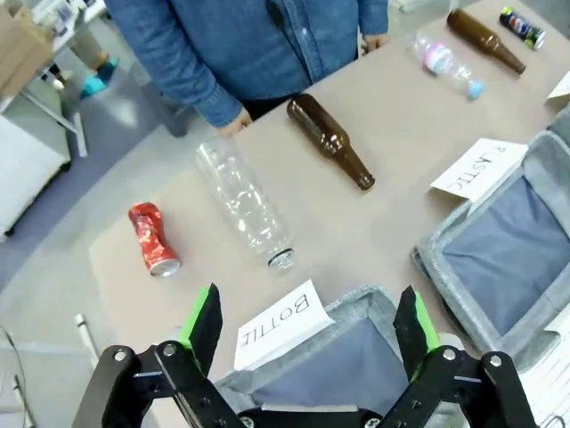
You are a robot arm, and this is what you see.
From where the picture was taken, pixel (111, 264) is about 55.0 cm away.
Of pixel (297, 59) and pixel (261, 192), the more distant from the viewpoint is pixel (297, 59).
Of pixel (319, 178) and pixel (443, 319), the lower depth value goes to pixel (443, 319).
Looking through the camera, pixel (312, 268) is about 46.7 cm away.
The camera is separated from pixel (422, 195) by 46.1 cm.
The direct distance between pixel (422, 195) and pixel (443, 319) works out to 18.7 cm.
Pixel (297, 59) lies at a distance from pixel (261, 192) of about 28.8 cm.
